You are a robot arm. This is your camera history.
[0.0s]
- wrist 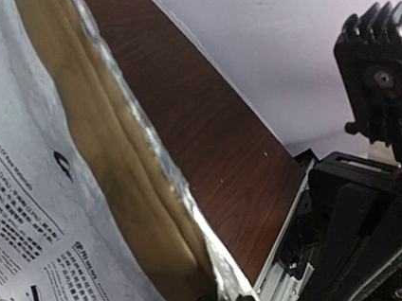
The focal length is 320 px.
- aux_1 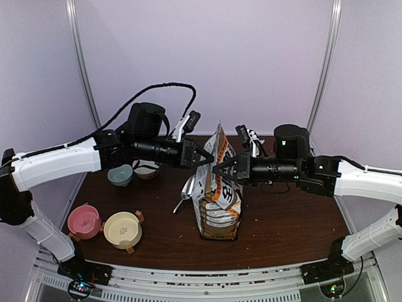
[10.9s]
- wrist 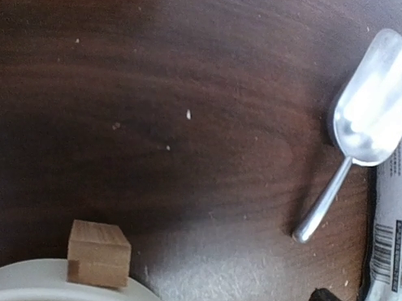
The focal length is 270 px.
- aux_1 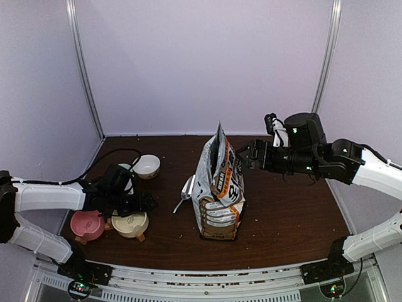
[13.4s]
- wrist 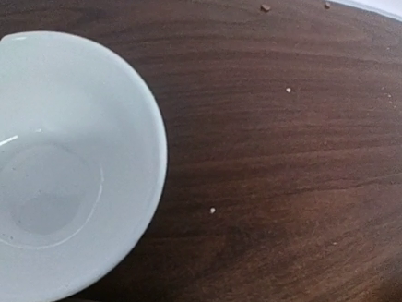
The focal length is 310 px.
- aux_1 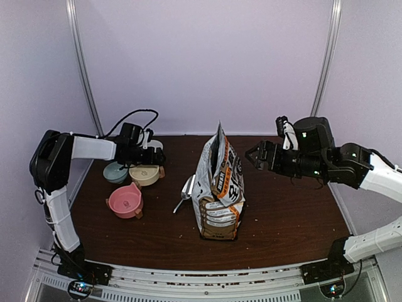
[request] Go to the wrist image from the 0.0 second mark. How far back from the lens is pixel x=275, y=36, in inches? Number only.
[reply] 24.8
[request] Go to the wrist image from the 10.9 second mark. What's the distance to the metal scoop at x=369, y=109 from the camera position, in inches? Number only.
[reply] 6.7
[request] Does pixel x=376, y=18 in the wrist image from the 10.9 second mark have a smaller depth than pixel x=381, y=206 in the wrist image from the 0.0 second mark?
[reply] no
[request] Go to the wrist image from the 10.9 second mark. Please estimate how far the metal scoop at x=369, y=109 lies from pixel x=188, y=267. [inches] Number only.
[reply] 6.4
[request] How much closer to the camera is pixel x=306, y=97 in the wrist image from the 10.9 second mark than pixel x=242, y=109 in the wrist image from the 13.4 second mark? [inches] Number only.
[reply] 1.3
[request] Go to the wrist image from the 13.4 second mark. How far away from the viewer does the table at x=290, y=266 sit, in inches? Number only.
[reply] 7.2
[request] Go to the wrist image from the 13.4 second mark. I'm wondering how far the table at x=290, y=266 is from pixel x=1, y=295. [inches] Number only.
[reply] 6.4
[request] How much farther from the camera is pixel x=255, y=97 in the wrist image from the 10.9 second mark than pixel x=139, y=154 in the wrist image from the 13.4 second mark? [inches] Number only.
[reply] 1.7
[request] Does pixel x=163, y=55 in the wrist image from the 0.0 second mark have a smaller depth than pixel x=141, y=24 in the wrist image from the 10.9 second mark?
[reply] no
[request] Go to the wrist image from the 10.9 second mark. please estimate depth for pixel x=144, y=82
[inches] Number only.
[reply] 5.4
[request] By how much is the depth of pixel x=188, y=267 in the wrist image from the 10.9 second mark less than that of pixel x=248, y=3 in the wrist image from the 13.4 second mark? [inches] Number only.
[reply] 5.7
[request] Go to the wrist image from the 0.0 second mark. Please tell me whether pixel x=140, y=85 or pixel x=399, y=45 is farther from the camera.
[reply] pixel x=140, y=85
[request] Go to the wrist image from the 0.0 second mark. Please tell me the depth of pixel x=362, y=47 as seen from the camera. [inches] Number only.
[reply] 3.9
